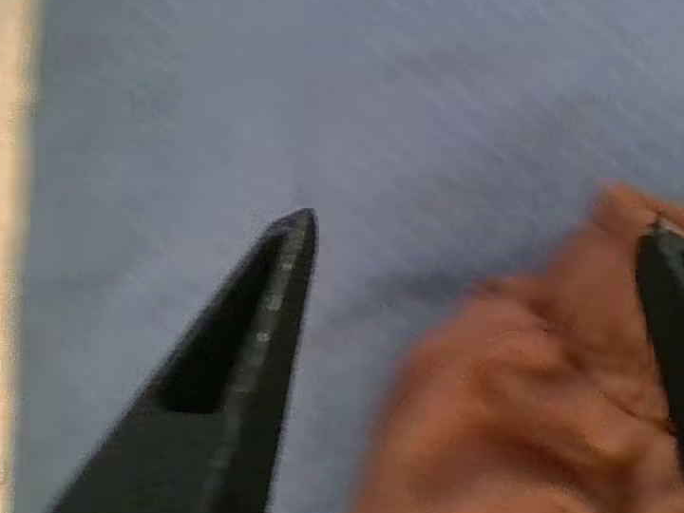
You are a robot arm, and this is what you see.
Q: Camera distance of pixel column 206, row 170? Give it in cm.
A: 19.5 cm
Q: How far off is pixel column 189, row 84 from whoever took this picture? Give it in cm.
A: 19.8 cm
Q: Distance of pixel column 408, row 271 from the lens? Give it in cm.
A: 18.8 cm
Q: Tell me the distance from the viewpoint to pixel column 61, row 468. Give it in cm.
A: 19.6 cm
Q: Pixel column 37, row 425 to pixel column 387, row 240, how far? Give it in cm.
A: 11.9 cm
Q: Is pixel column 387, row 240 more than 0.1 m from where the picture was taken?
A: yes
